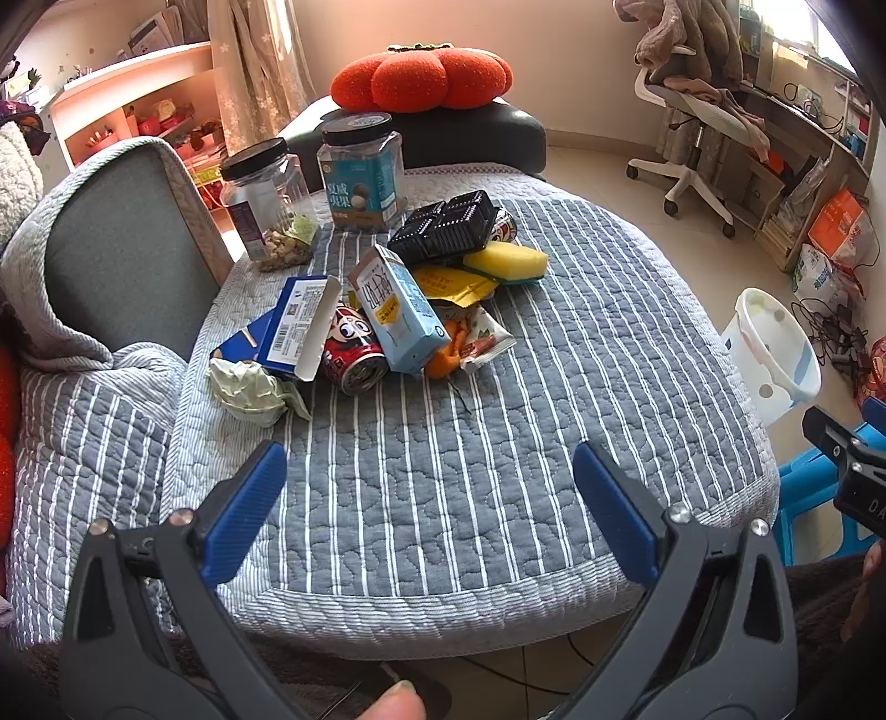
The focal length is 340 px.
Should someone behind the camera, looking the same way, grab the blue flattened box at (x=295, y=327) with their right or left hand if they want to reach across their body?
(A) left
(B) right
=> (B) right
Which side of the blue flattened box at (x=295, y=327) do I nudge, right or left, so it ends up closer to the middle of the image?
(A) left
(B) right
=> (A) left
If the crumpled paper wad at (x=248, y=388) were pushed to the right in the image, would it end up nearer the photo's centre?
(A) yes
(B) no
=> (A) yes
Is the crumpled paper wad at (x=248, y=388)'s center x pixel coordinate greater than the yellow sponge at (x=507, y=263)'s?
(A) yes
(B) no
=> (B) no
